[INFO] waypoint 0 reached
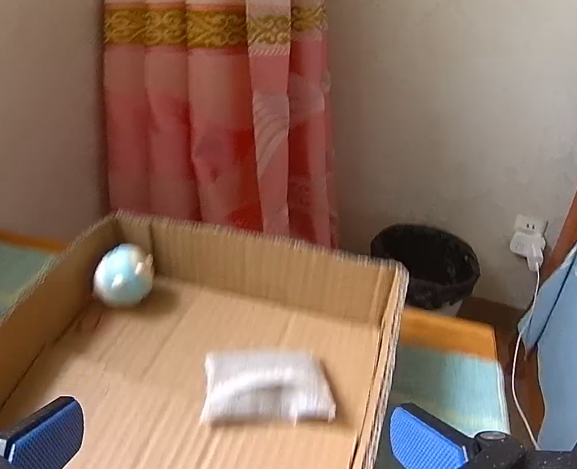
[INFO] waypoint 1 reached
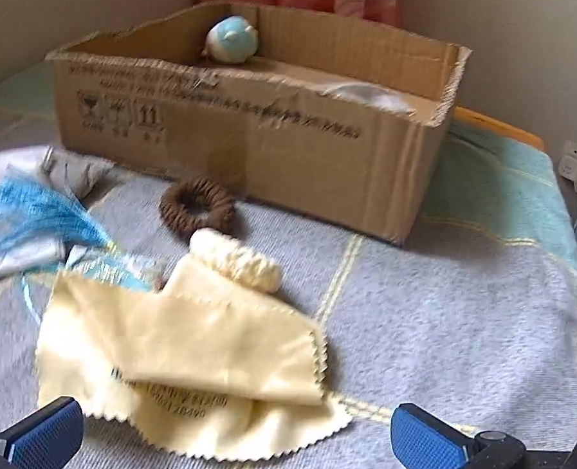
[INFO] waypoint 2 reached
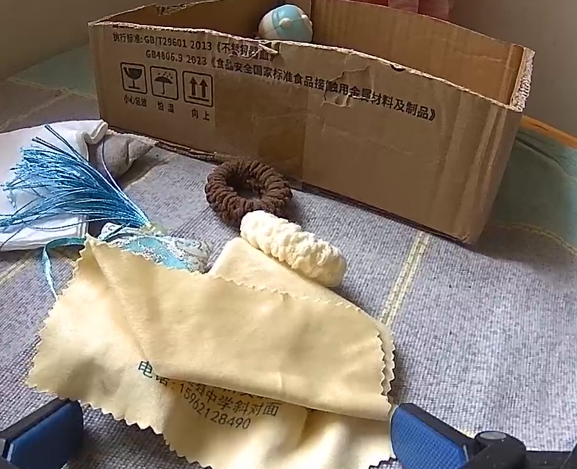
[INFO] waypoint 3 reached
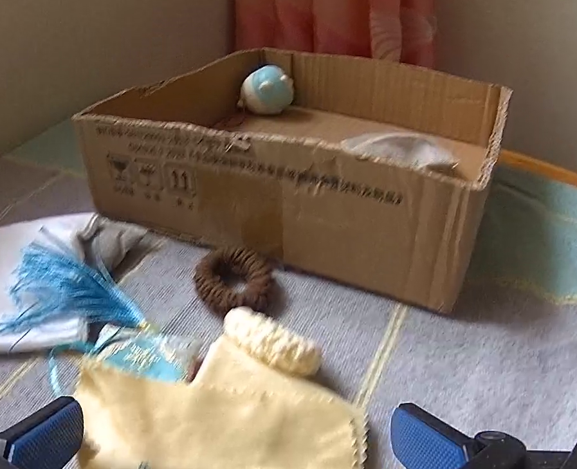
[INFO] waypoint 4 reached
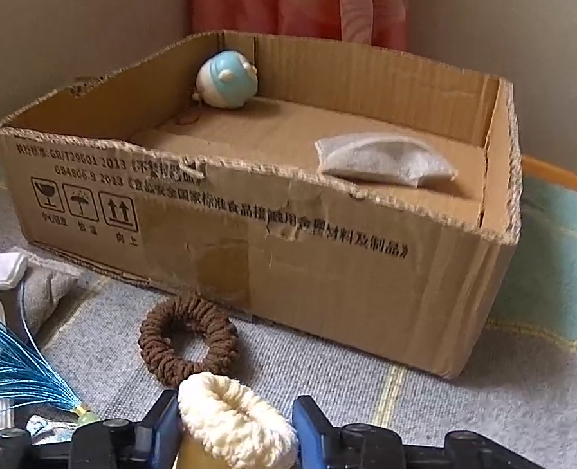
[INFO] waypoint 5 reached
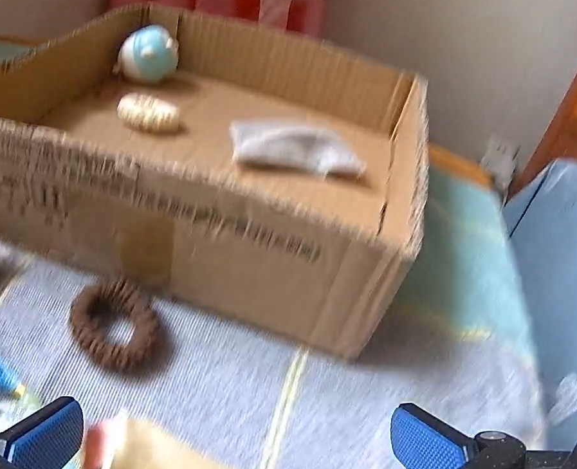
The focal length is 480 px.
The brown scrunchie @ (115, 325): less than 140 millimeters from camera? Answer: No
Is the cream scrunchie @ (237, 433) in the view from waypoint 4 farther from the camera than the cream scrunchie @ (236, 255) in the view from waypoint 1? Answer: No
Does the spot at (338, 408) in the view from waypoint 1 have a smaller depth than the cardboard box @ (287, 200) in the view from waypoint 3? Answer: Yes
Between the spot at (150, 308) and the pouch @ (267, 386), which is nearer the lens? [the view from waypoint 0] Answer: The pouch @ (267, 386)
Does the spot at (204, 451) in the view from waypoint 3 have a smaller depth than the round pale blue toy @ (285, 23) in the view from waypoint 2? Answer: Yes
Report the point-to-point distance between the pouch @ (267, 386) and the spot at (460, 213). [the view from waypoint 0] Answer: 958 millimeters
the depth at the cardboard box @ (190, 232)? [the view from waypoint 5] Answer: 202 millimeters
